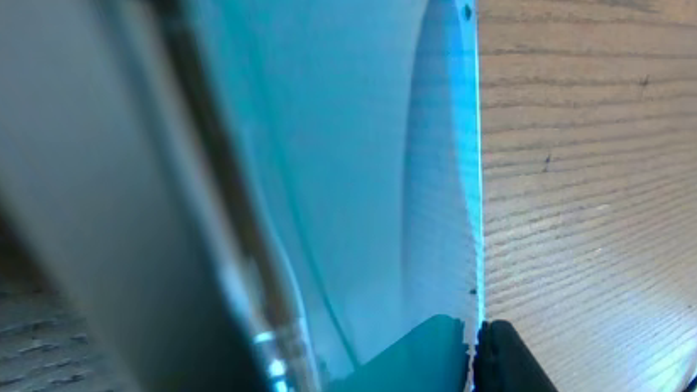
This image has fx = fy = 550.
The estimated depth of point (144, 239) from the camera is 3 in.
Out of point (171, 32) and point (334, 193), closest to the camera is point (171, 32).
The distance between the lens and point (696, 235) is 8 in.
